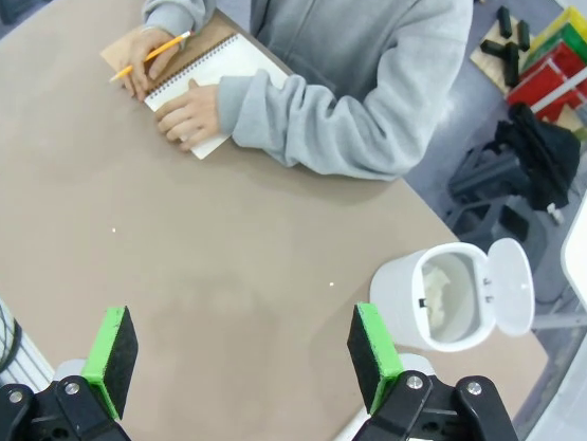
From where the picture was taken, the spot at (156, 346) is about 48.6 centimetres away.
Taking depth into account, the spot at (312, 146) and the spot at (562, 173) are 122.0 centimetres apart.
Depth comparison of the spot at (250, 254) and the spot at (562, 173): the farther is the spot at (562, 173).
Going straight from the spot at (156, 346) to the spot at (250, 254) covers 18.6 centimetres.
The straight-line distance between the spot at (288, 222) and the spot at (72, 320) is 34.7 centimetres.
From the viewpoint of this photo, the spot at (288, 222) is 56.1 centimetres away.
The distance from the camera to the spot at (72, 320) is 46.8 centimetres.
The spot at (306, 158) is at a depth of 53.4 centimetres.
